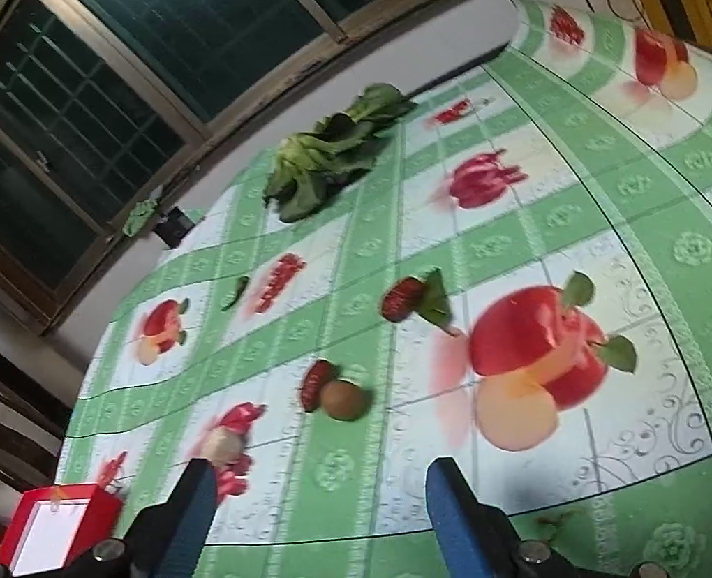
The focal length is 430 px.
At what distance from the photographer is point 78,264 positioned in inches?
69.50

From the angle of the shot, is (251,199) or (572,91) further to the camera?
(251,199)

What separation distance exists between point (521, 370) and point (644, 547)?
0.096m

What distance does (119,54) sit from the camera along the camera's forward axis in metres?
1.234

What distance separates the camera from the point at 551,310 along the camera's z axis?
0.632ft

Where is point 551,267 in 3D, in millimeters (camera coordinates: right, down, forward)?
(103, -15, 213)

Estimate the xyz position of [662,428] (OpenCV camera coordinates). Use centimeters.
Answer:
(11.1, 4.3, 11.9)

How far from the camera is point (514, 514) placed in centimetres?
13.3

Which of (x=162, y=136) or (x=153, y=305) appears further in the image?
(x=162, y=136)

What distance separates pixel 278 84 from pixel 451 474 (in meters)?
1.470

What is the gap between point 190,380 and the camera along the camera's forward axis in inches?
15.22

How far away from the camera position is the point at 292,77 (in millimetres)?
1287

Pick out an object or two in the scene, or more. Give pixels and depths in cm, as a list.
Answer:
- red box [58, 528]: 32.7 cm
- leaf [435, 300]: 24.8 cm
- pale round fruit [223, 442]: 24.6 cm
- small brown round fruit [344, 399]: 21.1 cm

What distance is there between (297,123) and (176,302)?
0.983 meters

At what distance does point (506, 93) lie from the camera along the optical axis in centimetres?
43.2

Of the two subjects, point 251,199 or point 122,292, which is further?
point 122,292

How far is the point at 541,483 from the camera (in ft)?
0.445

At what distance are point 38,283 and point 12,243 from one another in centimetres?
26.4
